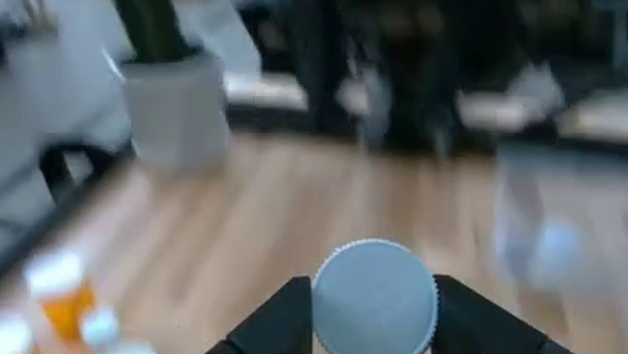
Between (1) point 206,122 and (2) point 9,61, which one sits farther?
(2) point 9,61

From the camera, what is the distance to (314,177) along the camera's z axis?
654 millimetres

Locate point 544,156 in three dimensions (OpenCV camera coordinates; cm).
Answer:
(31.4, -2.8, 66.3)

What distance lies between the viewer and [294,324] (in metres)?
0.08

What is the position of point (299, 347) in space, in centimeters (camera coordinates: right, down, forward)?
(-0.2, 2.7, 7.6)

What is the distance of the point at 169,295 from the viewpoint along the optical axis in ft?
1.58

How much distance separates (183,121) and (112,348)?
31.9 centimetres

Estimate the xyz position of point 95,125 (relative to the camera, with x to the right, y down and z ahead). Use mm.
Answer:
(-1187, -274, 2738)

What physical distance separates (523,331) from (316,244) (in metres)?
0.47

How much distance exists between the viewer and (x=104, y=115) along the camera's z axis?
2843 mm

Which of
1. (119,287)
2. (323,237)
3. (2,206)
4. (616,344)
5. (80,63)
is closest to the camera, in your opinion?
(616,344)

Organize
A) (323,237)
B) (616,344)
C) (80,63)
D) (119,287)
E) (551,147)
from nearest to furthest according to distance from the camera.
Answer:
(616,344) < (119,287) < (323,237) < (551,147) < (80,63)

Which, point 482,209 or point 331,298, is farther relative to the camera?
point 482,209

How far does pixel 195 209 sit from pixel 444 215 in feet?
0.98

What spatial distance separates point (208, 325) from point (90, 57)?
362.4 centimetres

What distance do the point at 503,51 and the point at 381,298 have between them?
248 millimetres

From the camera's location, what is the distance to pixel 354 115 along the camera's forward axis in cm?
77.2

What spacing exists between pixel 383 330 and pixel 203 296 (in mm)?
413

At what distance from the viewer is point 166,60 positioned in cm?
60.9

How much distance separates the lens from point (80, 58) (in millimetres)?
3580

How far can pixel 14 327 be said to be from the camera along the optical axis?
0.38 m

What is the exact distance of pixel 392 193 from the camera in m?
0.62

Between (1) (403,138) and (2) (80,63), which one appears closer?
(1) (403,138)
